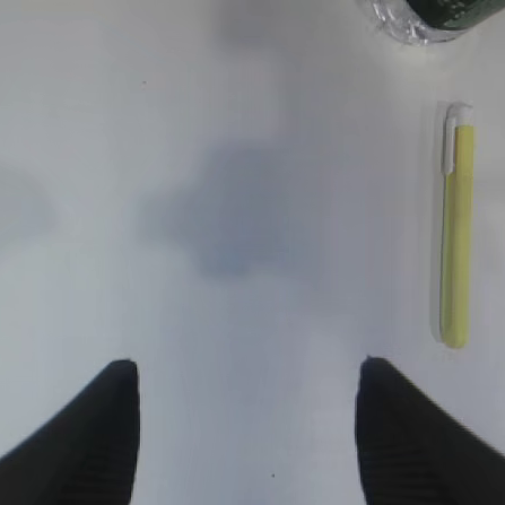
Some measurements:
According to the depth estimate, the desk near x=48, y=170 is 25.0 cm from the camera.
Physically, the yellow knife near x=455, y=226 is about 13.2 cm in length.
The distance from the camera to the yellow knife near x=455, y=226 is 29.6 cm.
